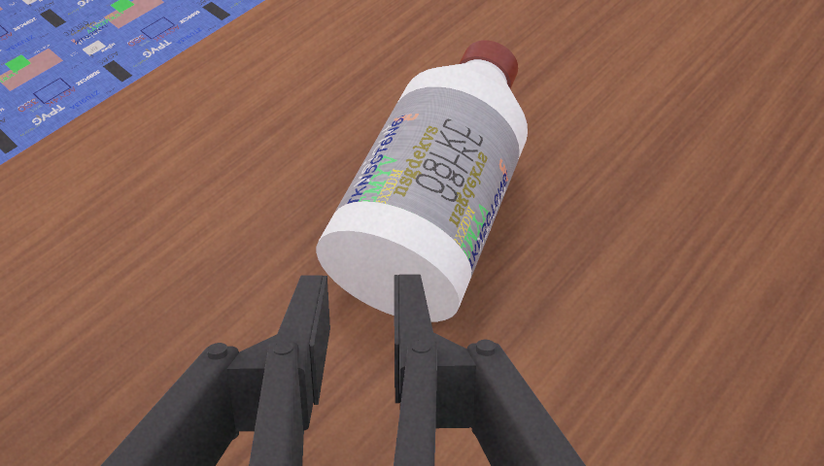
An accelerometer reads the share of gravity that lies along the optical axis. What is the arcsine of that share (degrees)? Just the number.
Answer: 56
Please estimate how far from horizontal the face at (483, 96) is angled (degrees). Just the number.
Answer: 21
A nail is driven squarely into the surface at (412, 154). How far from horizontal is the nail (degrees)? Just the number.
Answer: 81
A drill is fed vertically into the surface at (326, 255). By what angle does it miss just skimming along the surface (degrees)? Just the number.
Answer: 0
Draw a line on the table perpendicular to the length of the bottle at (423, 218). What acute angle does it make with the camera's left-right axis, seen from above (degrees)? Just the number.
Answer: 24
